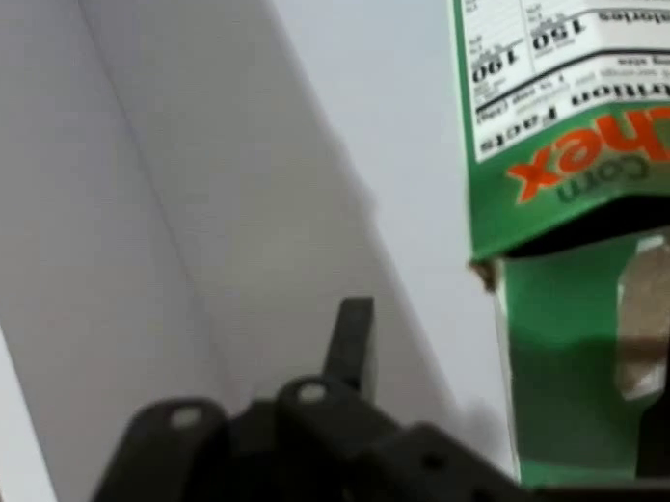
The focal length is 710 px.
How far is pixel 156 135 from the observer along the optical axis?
50.4cm

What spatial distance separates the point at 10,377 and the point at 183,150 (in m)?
0.278

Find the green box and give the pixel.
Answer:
[627, 156]

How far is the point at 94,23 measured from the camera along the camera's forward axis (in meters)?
0.528

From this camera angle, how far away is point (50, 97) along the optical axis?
1.280ft

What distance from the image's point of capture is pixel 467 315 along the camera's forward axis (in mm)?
444

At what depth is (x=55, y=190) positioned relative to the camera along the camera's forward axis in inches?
13.36

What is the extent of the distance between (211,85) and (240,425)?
417 millimetres

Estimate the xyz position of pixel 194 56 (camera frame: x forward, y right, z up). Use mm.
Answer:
(511, -97, 136)

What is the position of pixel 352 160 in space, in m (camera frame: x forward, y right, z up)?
(0.477, 0.012, 0.061)

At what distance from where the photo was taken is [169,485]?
0.097 meters

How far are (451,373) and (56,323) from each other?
24.0cm

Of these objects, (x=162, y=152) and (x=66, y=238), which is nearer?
(x=66, y=238)

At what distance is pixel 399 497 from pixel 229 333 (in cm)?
38.7

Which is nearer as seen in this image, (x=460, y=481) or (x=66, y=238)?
(x=460, y=481)

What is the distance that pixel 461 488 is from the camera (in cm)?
8.5

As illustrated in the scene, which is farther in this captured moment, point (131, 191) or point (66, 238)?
point (131, 191)

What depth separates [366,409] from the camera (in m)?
0.113
